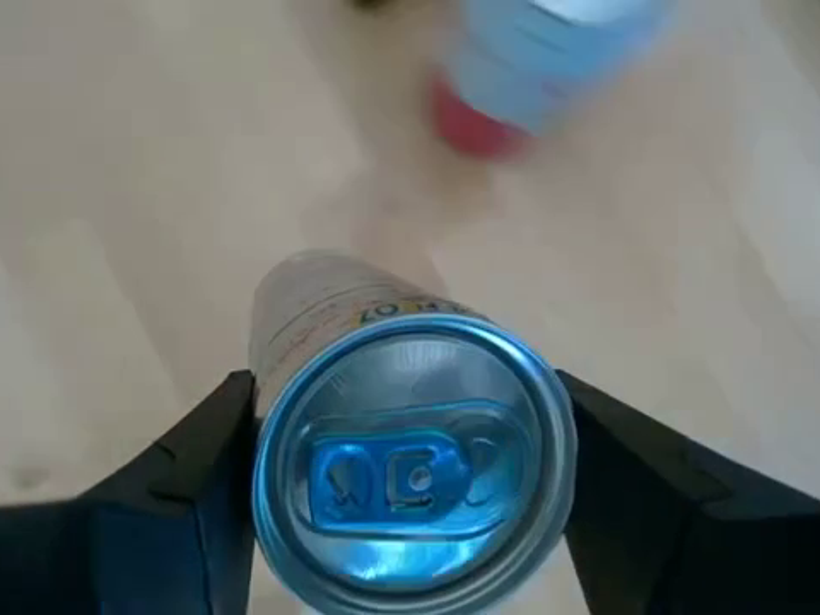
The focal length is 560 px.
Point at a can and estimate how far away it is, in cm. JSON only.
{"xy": [412, 479], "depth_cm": 8.4}
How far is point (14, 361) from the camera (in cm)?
28.2
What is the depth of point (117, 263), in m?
0.282
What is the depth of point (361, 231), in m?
0.279
